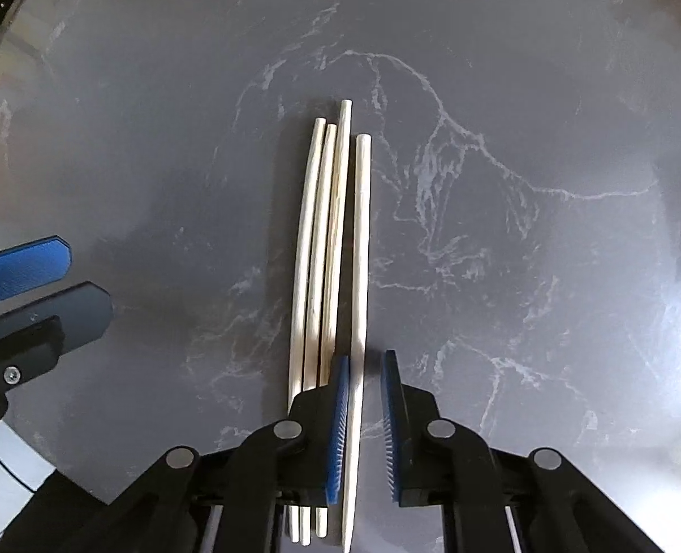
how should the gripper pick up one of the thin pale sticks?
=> line the jaws up on either side of a single stick and close them gently so it doesn't snap or roll.
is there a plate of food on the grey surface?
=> no, there isn't
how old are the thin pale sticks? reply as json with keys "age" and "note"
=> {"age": null, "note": "can't tell from the photo"}
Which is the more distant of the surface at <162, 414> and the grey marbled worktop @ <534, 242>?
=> The surface at <162, 414>.
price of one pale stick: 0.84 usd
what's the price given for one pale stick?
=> one pale stick is listed at 0.84 usd.
